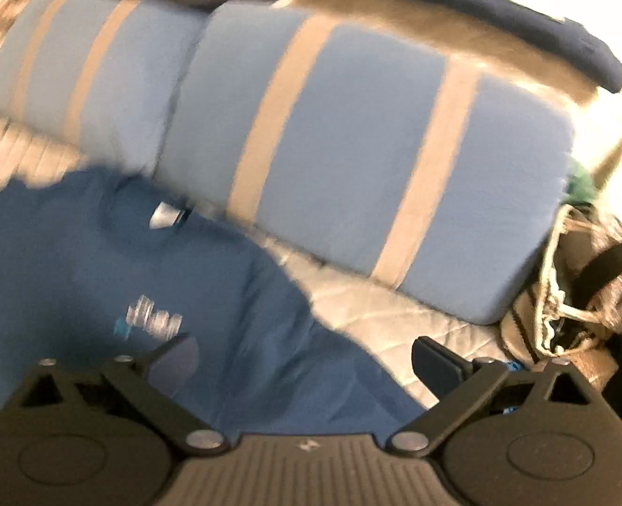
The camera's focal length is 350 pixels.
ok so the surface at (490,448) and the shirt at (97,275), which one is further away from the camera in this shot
The shirt at (97,275) is farther.
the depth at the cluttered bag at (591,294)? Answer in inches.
Approximately 12.8 in.
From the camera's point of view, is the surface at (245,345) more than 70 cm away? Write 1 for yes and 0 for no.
0
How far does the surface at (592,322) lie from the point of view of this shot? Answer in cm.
Somewhere near 32.3 cm.
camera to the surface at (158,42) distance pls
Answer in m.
Close to 0.464 m.
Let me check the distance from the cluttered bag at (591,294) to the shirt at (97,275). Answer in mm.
Approximately 578 mm.
